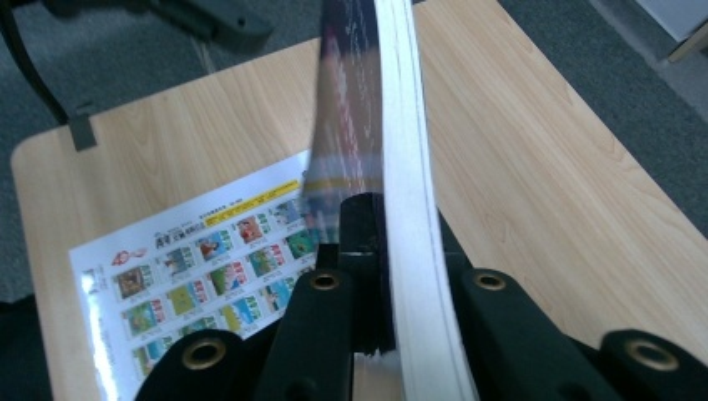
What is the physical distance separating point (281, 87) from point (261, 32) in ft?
0.960

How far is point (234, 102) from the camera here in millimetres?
404

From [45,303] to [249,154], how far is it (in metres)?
0.223

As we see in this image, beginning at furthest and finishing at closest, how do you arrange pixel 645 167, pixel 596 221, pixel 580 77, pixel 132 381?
1. pixel 580 77
2. pixel 645 167
3. pixel 596 221
4. pixel 132 381

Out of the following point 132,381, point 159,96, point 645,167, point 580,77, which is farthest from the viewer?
point 580,77

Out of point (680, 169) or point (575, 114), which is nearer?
point (575, 114)

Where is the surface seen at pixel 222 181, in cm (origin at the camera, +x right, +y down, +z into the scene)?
(-13.2, -1.9, 36.8)

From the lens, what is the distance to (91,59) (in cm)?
117.8

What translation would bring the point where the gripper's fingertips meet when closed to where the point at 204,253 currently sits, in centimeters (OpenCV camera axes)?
(-14.1, 4.1, 21.1)

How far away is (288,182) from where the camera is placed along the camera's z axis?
0.349 m

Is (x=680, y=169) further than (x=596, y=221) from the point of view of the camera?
Yes

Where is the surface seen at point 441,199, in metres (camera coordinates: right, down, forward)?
(0.090, 0.000, 0.368)

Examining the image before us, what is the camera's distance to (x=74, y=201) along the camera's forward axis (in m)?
0.355

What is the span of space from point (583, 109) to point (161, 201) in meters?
0.472

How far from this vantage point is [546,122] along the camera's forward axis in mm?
408

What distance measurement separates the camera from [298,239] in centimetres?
32.9

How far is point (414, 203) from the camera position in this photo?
69 millimetres

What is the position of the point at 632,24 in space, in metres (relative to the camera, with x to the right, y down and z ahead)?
(0.996, -0.628, 1.284)

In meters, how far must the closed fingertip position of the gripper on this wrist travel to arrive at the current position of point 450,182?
0.279

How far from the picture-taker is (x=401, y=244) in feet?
0.212

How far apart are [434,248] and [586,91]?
4.598 feet

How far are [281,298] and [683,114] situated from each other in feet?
4.772

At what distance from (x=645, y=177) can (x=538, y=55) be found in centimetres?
18.5

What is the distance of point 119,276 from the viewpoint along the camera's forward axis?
0.313 meters

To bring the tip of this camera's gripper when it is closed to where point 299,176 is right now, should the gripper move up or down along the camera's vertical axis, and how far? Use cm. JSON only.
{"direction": "up", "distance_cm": 3.0}

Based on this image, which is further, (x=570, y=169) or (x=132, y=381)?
(x=570, y=169)

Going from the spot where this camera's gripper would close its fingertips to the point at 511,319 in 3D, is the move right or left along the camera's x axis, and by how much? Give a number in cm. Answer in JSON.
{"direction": "right", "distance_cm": 1.8}
